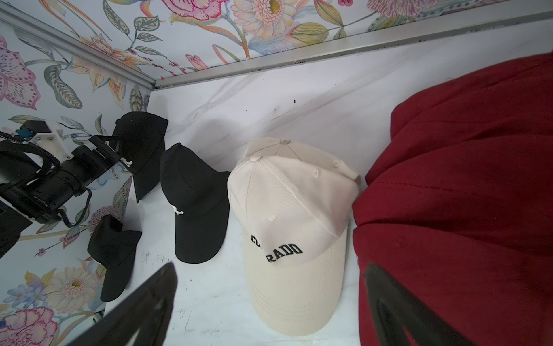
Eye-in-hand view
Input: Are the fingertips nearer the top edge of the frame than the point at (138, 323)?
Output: yes
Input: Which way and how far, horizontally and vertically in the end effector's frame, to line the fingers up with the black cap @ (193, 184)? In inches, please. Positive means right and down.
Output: (-5, 3)
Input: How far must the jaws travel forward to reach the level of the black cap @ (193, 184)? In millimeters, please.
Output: 219
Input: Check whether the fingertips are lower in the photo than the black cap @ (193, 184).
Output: yes
